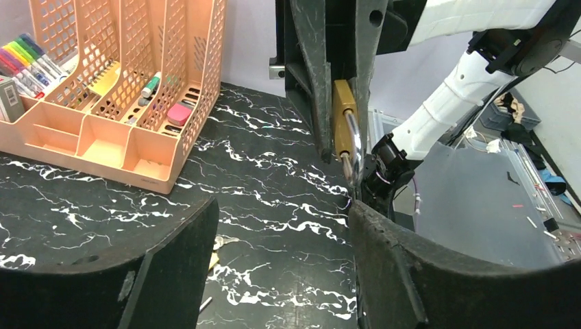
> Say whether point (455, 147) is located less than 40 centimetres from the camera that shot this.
No.
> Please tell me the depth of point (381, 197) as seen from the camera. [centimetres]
63.4 centimetres.
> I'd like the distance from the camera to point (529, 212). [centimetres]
75.2 centimetres.
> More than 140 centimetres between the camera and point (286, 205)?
No.
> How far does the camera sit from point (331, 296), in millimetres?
498 millimetres.
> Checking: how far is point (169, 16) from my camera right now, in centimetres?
54.6 centimetres.
